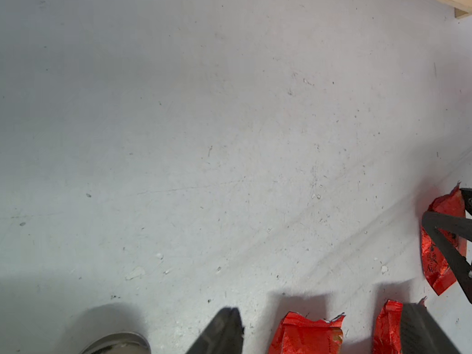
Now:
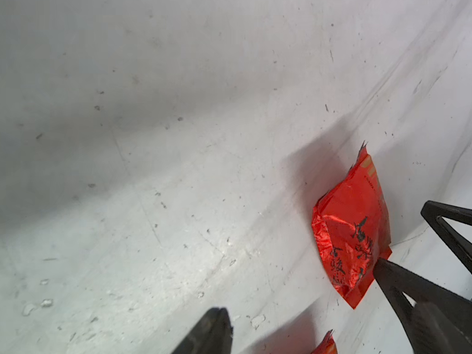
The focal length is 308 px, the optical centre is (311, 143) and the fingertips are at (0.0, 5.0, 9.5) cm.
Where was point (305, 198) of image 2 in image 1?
[416, 206]
